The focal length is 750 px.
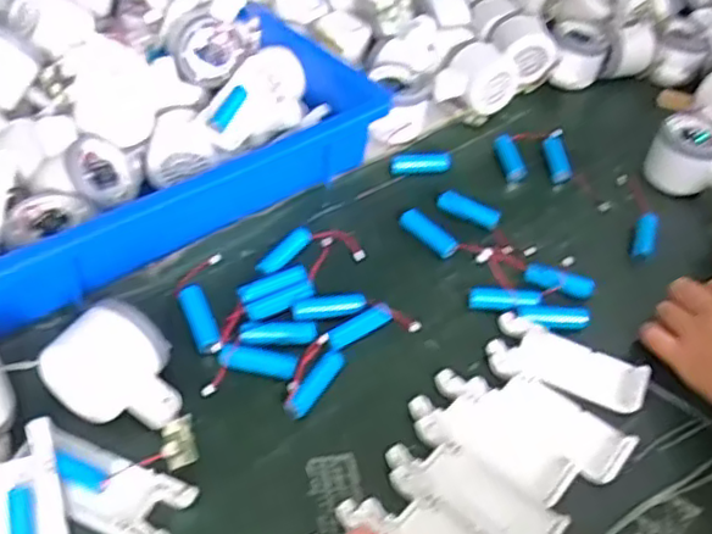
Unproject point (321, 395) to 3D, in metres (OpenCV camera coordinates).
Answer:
(-0.023, 0.084, 0.486)

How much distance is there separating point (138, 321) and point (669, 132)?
1.617ft

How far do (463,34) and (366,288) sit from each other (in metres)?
0.335

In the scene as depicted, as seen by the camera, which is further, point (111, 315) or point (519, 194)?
point (519, 194)

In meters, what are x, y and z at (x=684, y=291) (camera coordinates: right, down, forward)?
(0.236, 0.018, 0.534)

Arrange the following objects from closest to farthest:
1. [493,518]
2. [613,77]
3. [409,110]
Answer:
[493,518] → [409,110] → [613,77]

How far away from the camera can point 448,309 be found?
0.555 meters

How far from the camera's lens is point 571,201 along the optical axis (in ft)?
2.154

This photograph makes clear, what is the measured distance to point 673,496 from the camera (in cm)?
46.2

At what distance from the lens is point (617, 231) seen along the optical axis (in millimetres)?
645

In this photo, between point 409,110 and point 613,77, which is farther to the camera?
point 613,77

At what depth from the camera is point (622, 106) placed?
0.837 metres

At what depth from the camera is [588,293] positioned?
0.562 metres

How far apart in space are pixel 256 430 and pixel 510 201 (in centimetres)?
32.2

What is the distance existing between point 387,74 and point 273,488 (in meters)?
0.399

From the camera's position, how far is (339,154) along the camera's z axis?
61.6cm

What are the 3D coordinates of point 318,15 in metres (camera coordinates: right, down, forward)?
(-0.039, -0.262, 0.774)

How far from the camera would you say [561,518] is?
432mm

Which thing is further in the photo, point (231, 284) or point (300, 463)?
point (231, 284)

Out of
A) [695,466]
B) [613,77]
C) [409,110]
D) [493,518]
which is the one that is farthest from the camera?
[613,77]

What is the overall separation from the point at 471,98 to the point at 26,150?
40.2cm

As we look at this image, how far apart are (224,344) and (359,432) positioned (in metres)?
0.109

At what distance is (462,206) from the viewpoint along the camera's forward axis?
2.066 ft
